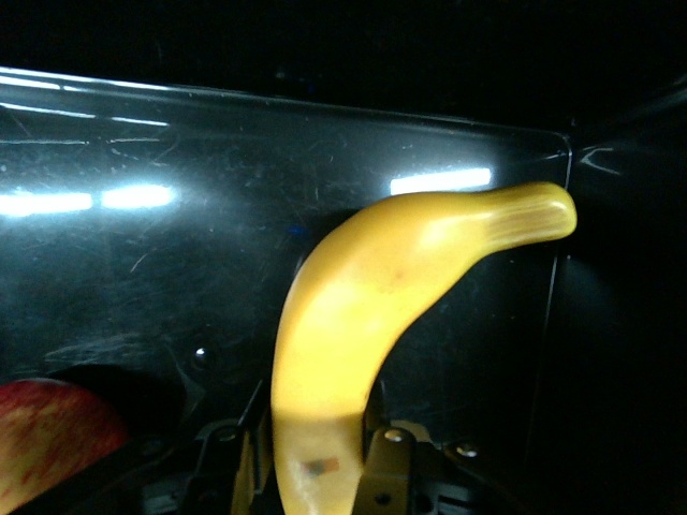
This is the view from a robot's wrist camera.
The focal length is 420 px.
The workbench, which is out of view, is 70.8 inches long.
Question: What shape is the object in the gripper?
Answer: It is long and curved, with a narrower end at the upper right.

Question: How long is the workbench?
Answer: The workbench is 70.8 inches long.

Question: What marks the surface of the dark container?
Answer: It is shiny, with fine scratches and bright light reflections.

Question: Can you estimate how far the box wall seen at (216, 141) is from the point at (672, 97)? Roughly is fine. Don't use digits.
Answer: sixteen centimetres

Question: What depth would a depth sensor at the camera report for the banana seen at (376, 291)? Roughly is fine. Don't use digits.
Answer: twelve centimetres

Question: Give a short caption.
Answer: Robot gripper holding fruit in a dark bin

